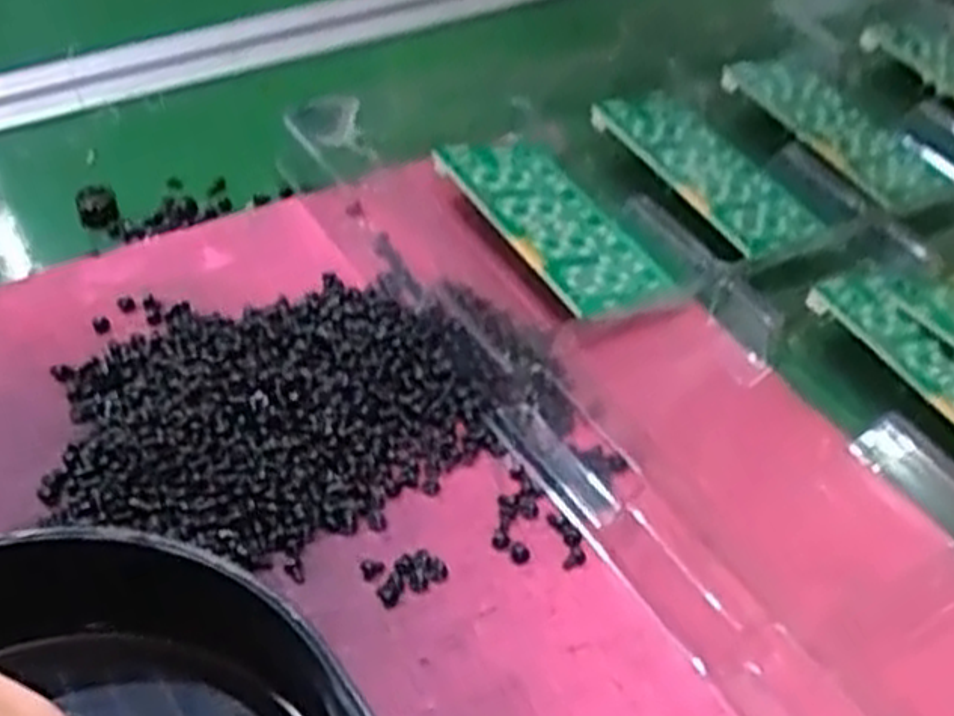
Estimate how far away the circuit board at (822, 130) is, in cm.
43.8
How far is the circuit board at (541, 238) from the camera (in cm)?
39.6
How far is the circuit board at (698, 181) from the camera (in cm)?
42.0
